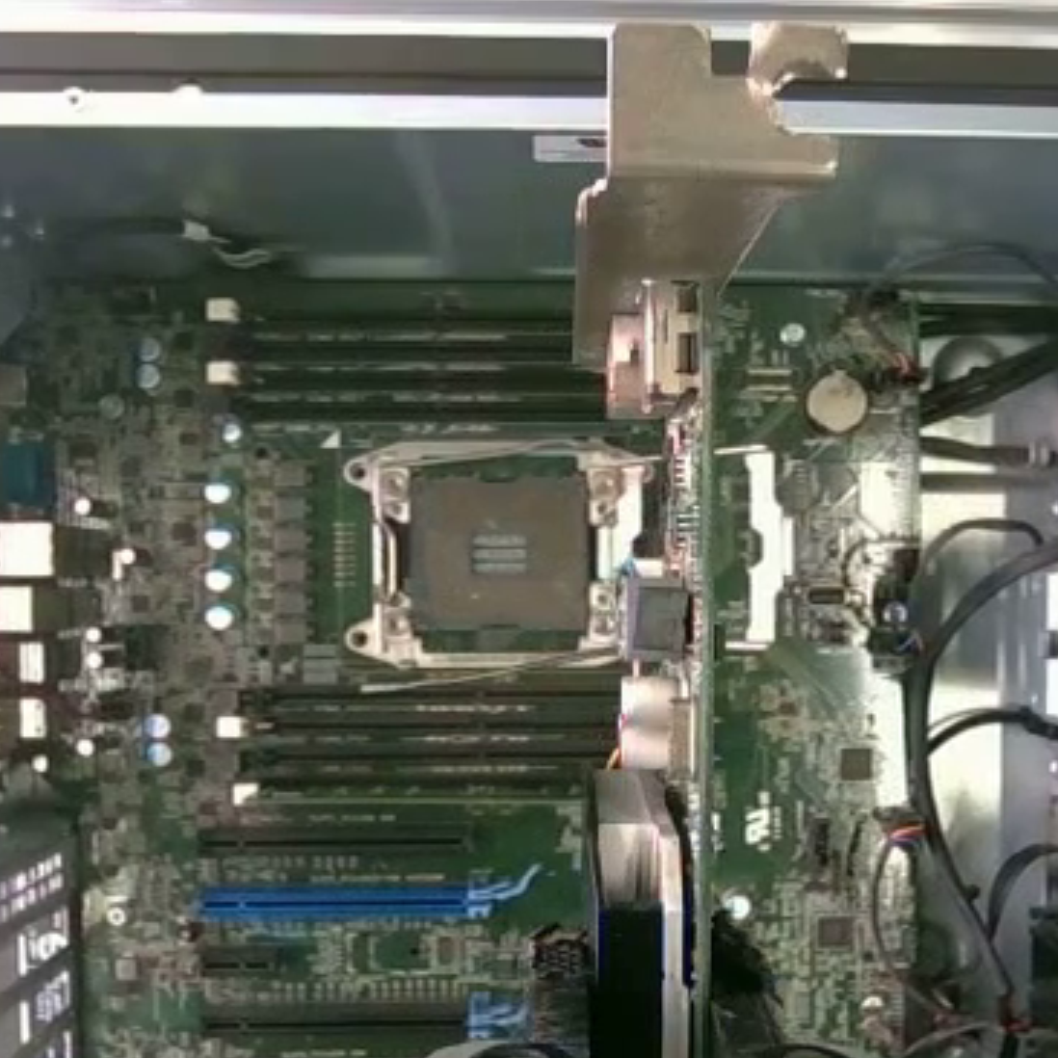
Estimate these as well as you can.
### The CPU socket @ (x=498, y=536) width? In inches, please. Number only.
3.3

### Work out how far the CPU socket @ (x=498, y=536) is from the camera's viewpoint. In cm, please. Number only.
38.1

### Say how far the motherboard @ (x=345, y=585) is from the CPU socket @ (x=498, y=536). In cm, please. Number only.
5.4

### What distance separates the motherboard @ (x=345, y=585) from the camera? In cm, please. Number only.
38.1

